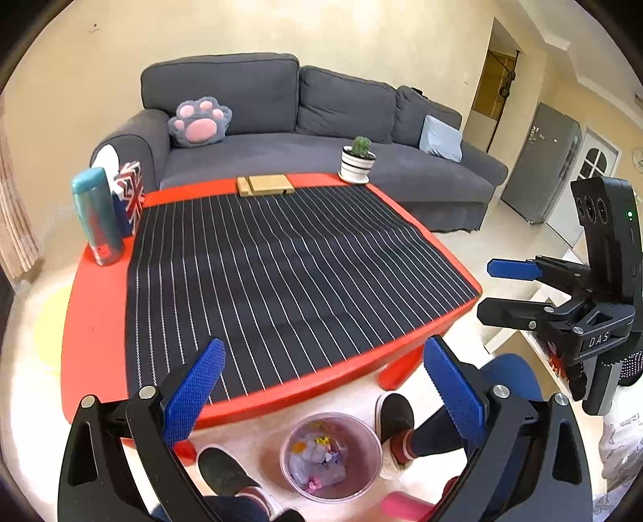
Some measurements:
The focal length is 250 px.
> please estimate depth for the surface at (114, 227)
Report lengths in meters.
0.294 m
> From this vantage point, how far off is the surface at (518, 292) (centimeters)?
129.3 cm
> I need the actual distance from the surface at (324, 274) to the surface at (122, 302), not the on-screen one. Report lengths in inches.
12.3 in
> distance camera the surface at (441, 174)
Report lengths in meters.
1.155 m
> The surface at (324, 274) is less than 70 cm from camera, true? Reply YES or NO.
YES
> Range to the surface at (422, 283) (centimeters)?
41.1 cm
